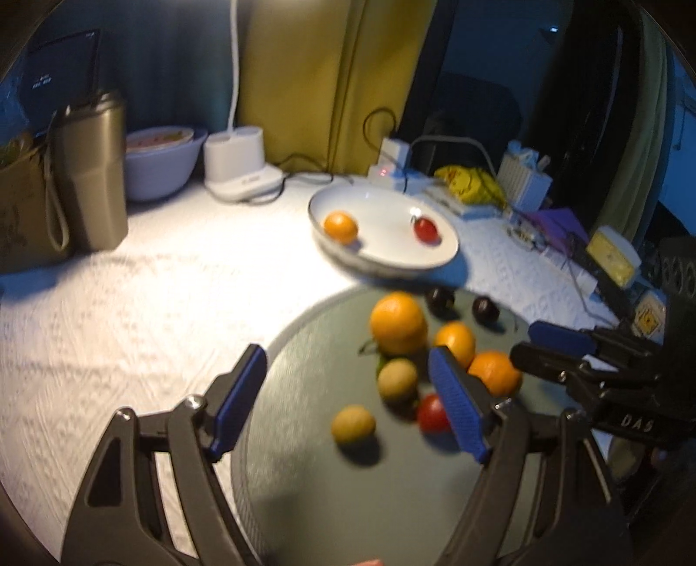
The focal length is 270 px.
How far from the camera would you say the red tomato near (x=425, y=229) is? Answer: 304 millimeters
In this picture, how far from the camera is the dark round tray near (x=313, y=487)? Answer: 114 millimeters
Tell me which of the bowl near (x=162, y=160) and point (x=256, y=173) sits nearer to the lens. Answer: the bowl near (x=162, y=160)
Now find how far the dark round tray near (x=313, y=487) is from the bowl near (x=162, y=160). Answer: 342 millimeters
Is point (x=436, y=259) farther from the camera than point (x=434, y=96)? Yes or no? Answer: no
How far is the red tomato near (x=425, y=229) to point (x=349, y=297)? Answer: 141 millimeters
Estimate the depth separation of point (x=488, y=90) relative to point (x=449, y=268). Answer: 170 millimeters
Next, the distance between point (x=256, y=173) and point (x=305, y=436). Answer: 345 millimeters
